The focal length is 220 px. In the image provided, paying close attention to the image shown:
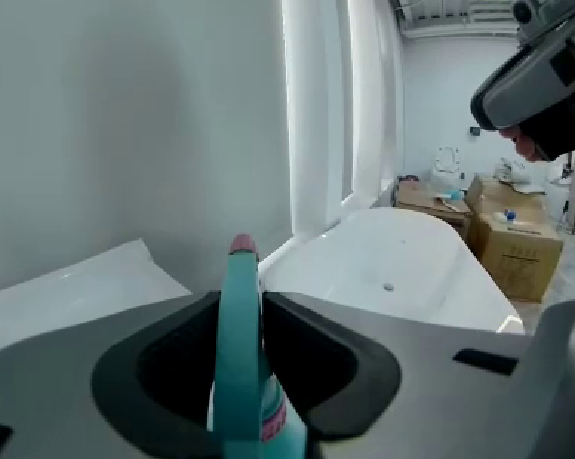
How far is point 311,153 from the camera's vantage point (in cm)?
98.1

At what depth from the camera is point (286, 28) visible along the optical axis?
2.486ft

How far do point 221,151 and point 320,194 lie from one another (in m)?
0.54

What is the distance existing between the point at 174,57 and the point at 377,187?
178.6cm

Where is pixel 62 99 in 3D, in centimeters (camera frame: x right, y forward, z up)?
(-45.3, 26.4, 24.5)

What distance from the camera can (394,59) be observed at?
2065 mm

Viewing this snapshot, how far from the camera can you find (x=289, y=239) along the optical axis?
47.18 inches

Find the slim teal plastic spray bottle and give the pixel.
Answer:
[240, 366]

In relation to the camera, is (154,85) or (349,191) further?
(349,191)

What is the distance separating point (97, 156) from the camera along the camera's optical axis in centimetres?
36.8

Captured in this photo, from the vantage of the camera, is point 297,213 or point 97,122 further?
point 297,213

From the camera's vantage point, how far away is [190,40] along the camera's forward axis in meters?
0.45

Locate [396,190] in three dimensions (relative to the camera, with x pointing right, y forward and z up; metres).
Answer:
(1.392, 2.743, 0.455)

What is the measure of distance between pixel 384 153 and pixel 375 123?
77.3cm

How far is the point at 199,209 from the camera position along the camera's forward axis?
0.66 m

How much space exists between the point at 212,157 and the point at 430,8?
4120 mm

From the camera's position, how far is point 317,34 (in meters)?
0.73
